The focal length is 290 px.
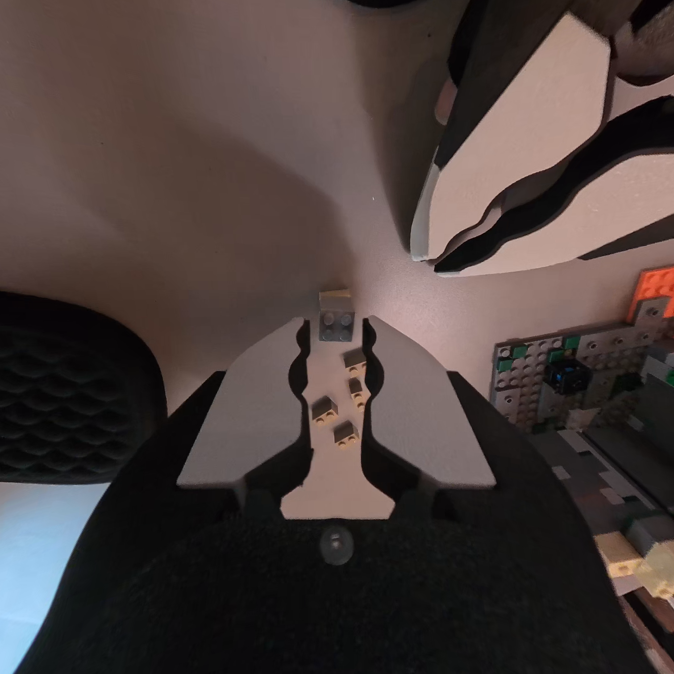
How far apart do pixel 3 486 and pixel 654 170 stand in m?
0.383

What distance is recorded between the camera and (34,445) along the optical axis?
17.1 centimetres

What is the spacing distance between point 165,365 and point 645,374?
305mm

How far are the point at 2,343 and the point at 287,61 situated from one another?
18.1cm

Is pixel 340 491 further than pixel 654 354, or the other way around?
pixel 340 491

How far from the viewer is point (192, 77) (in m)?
0.116

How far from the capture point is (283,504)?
0.244 metres

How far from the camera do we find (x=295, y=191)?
0.448 ft

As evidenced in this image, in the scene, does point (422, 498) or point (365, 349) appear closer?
point (422, 498)

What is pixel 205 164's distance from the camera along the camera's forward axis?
0.129 metres

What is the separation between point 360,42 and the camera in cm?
11.4

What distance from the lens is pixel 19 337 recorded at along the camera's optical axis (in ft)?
0.459

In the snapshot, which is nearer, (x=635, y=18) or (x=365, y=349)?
(x=635, y=18)

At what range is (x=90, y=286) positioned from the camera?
150 mm

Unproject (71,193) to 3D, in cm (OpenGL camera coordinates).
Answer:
(-11.8, 6.4, -13.1)

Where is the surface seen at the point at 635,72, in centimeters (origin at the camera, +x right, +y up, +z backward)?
(8.4, 7.4, -8.2)

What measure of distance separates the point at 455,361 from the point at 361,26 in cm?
16.7

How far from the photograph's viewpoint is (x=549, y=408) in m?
0.203

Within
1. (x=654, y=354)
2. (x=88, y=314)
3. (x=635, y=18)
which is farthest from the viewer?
(x=654, y=354)

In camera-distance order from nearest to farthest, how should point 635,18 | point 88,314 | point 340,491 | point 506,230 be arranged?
point 635,18 < point 506,230 < point 88,314 < point 340,491

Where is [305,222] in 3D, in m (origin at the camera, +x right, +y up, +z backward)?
(-0.015, 0.056, -0.143)

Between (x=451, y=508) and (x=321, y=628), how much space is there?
3.2 cm

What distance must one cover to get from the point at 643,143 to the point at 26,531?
1.382ft
